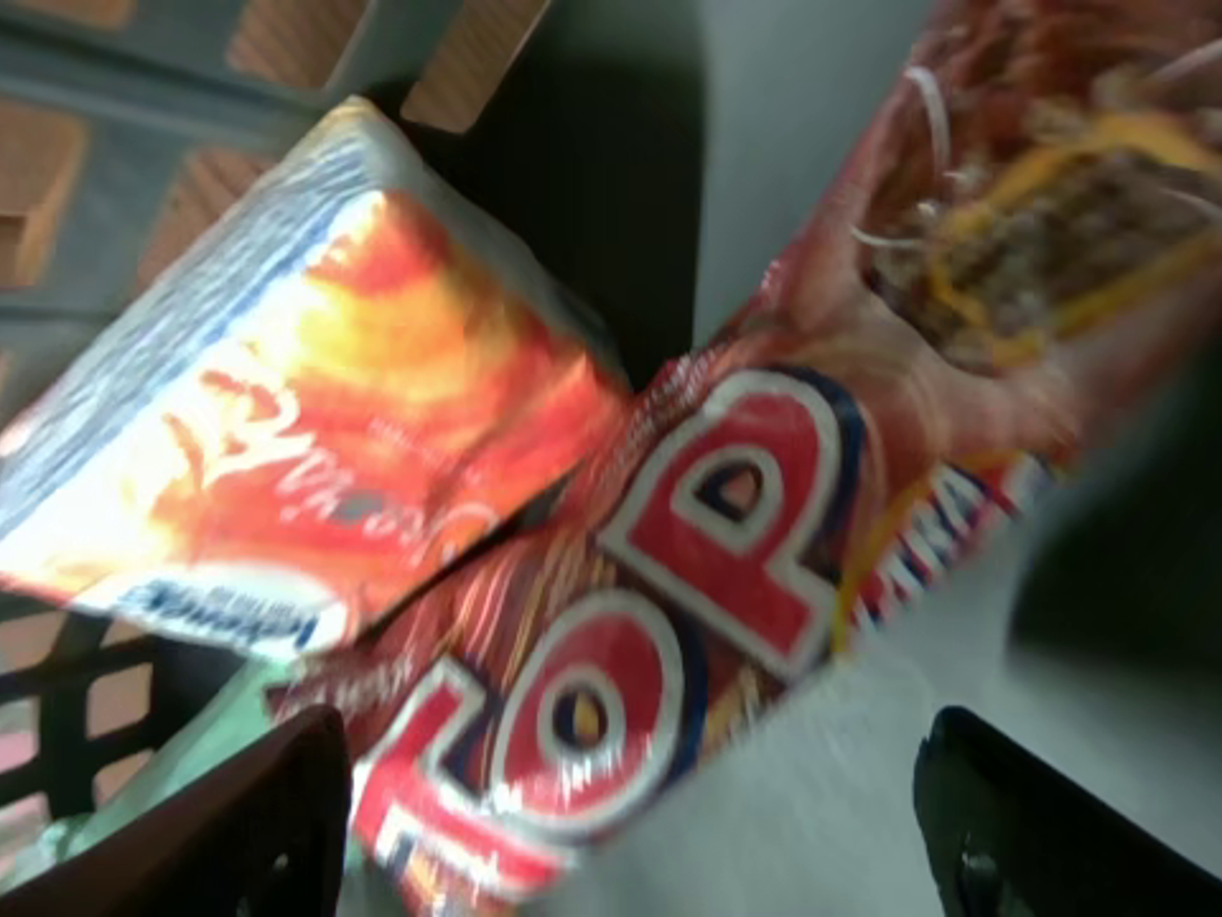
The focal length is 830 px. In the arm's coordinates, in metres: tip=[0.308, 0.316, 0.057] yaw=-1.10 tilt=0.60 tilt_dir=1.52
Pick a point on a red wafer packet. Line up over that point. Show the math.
Red wafer packet: pixel (1116, 143)
Where the gripper would land: (626, 751)
Error right in the image ≈ 0.043 m
Error up in the image ≈ 0.065 m
Image right, in the arm's axes = (cos(yaw), sin(yaw)) = (cos(-1.10), sin(-1.10)) = (0.454, -0.891)
Image up, in the arm's axes = (-sin(yaw), cos(yaw)) = (0.891, 0.454)
Move = error right × image right + error up × image up = 0.043 × (0.454, -0.891) + 0.065 × (0.891, 0.454) = (0.077, -0.009) m
Goal = tip + move = (0.308, 0.316) + (0.077, -0.009) = (0.385, 0.307) m
Distance to move = √(0.077² + (-0.009)²) = 0.078 m
Lined up before the move (within 0.02 m)? 0.078 ≥ 0.02, so no
